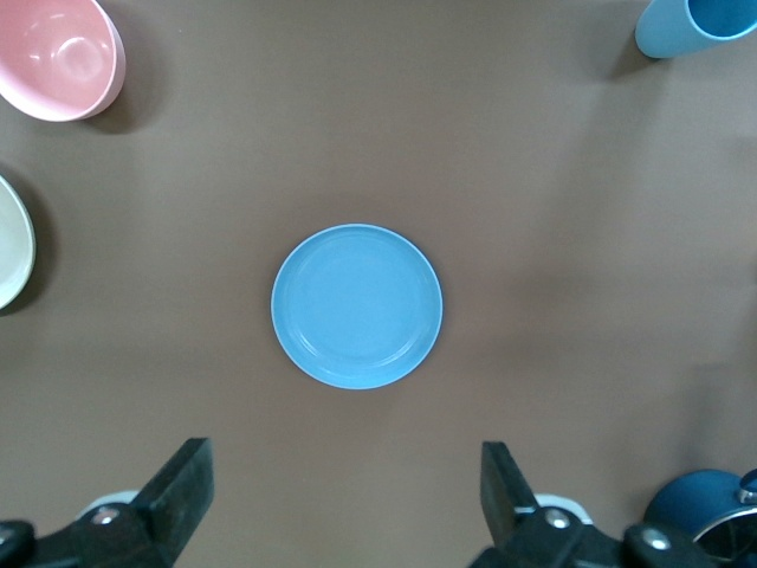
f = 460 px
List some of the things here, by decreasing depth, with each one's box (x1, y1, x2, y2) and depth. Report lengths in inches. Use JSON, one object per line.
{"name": "blue plate", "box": [272, 224, 442, 389], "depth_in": 21.6}
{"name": "dark blue mug", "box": [643, 470, 757, 568], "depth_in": 21.0}
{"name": "white plate", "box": [0, 176, 35, 309], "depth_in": 20.8}
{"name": "pink bowl", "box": [0, 0, 125, 122], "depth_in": 19.4}

